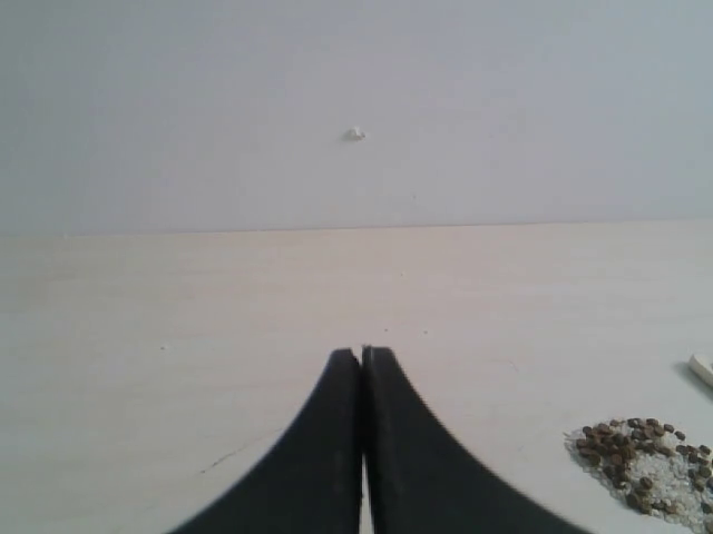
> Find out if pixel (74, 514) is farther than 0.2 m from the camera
Yes.
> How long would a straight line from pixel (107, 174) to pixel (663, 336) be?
0.610 m.
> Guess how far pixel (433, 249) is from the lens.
0.678 m.
